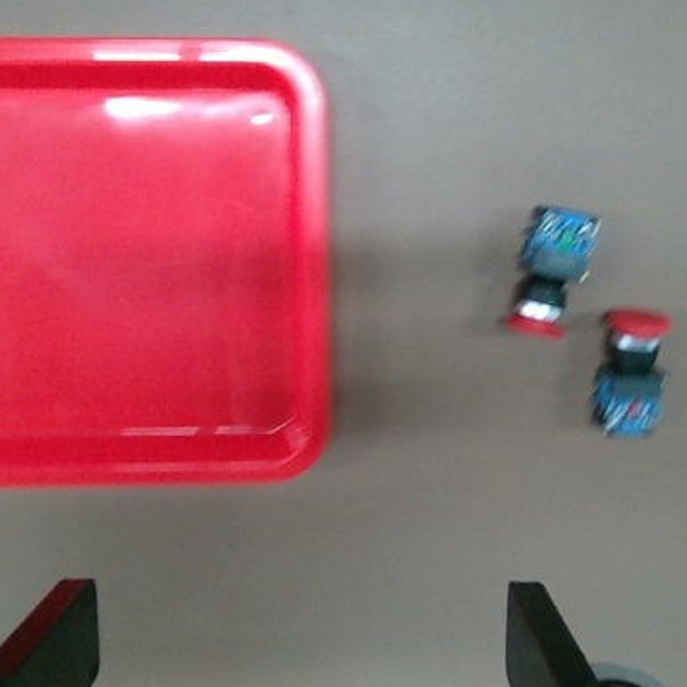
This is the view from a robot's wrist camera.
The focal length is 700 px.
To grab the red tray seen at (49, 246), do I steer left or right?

left

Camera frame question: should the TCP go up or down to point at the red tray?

up

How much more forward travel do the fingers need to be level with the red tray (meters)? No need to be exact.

0.27

